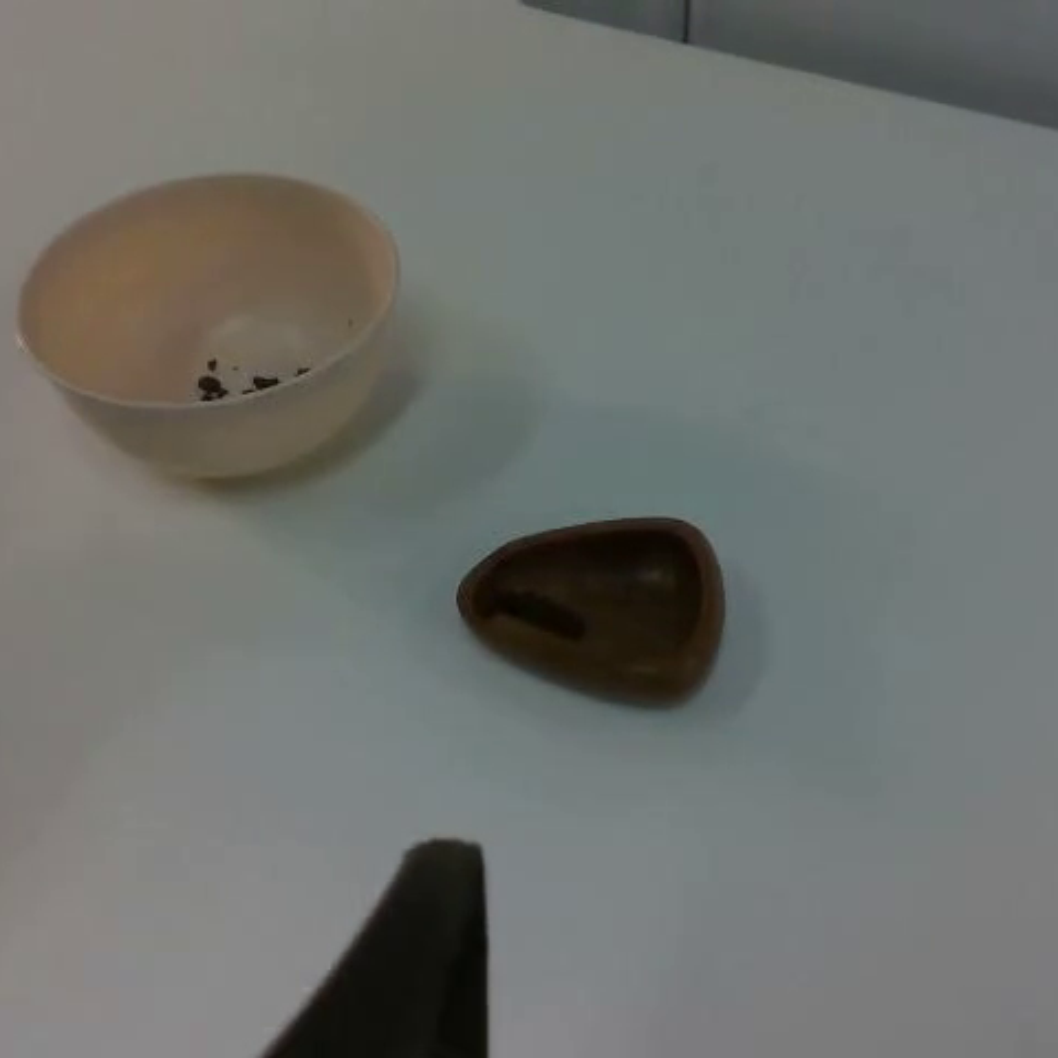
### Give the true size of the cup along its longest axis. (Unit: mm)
~94 mm

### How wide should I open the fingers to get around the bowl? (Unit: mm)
~140 mm

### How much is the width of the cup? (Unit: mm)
~64 mm

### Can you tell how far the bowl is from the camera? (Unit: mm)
~486 mm

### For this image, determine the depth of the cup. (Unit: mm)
~493 mm

